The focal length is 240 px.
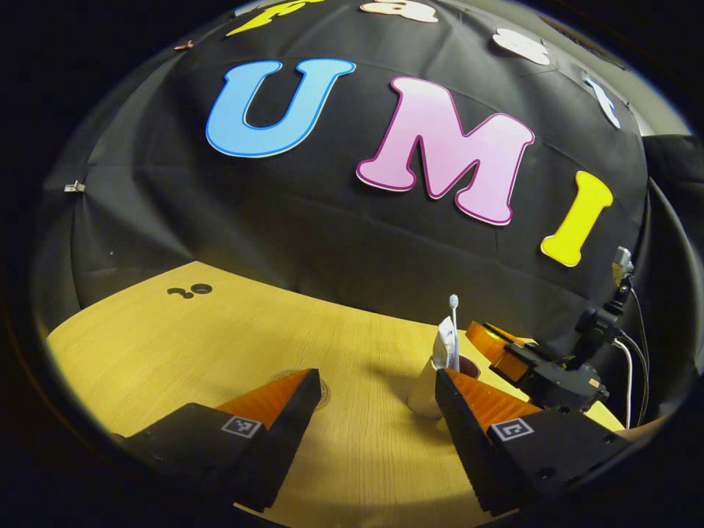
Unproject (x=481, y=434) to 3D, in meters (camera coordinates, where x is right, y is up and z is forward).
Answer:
(0.051, -0.082, 0.062)

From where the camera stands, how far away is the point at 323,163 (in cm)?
44.1

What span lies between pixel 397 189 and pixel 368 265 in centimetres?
19.8

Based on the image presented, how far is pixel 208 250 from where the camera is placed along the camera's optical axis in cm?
55.2

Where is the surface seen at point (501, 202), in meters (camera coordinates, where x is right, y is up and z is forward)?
(0.323, 0.160, 0.424)

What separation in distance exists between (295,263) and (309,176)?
22.7 centimetres

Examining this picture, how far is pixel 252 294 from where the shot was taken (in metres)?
0.503

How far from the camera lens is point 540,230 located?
0.429 m

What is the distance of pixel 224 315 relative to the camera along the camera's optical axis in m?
0.386

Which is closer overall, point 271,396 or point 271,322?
point 271,396

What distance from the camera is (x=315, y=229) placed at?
501 mm

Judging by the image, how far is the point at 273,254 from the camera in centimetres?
53.9

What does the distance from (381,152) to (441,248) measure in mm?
265

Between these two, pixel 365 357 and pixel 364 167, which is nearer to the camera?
pixel 365 357

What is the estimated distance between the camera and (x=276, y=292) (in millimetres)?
552

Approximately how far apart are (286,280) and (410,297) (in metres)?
0.307

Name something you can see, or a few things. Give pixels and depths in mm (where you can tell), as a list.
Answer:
- worktop [191, 351]: 264 mm
- coaster [323, 386]
- cup [425, 399]: 252 mm

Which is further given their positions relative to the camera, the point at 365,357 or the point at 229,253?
the point at 229,253
